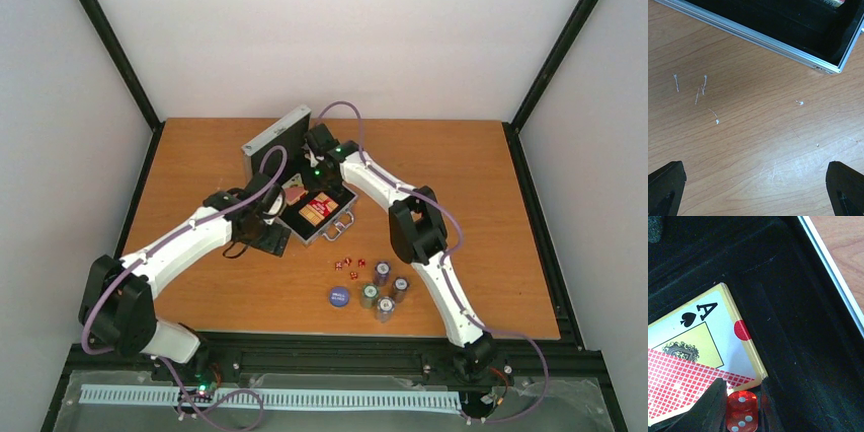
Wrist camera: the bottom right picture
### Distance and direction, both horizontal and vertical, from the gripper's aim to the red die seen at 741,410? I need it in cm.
left by 0.1, down by 0.3

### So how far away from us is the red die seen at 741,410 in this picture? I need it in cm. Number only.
8.5

